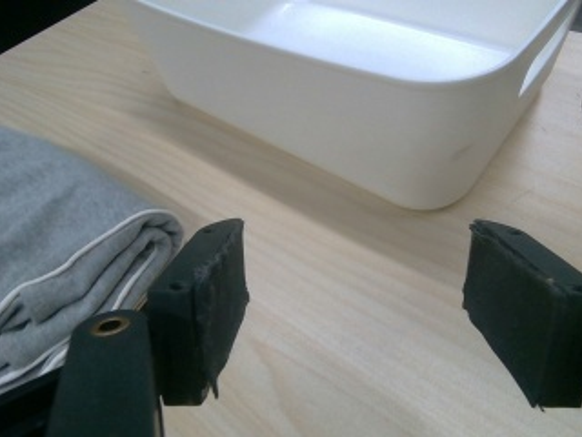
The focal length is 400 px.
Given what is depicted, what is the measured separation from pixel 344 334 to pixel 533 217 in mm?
125

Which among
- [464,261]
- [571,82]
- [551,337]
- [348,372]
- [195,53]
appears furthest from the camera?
[571,82]

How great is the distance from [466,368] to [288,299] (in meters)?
0.092

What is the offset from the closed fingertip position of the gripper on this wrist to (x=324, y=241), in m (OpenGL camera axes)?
(0.003, -0.004, -0.116)

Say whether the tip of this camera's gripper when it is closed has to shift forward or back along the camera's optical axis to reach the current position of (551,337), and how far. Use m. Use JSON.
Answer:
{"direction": "back", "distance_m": 0.045}

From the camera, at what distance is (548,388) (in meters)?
0.068

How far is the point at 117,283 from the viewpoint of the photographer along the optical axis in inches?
8.47

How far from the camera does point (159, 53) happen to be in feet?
0.916

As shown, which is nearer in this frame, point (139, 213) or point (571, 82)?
point (139, 213)

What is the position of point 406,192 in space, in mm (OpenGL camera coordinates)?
(63, 14, -212)

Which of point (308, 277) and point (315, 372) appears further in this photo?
point (308, 277)

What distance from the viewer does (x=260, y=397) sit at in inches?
7.21

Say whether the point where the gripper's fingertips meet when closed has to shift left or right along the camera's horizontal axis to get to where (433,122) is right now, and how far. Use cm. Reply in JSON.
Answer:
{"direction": "right", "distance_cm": 4.4}

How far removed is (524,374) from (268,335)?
14.2 cm

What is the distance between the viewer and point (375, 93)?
16.7cm

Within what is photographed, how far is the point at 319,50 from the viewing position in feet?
1.130

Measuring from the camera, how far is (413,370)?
0.177 m

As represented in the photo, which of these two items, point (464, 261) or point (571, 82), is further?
point (571, 82)

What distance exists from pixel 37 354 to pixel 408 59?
0.316 m

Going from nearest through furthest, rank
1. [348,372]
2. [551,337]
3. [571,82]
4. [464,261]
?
[551,337], [348,372], [464,261], [571,82]

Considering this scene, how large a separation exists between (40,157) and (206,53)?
0.435 feet

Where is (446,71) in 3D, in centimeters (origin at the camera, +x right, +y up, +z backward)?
(12.1, 11.4, -29.9)

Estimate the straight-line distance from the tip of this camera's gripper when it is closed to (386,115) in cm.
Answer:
8.7

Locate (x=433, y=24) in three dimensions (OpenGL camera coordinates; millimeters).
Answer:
(124, 167, -332)

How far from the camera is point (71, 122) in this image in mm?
343

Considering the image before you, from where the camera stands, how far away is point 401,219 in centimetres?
22.7
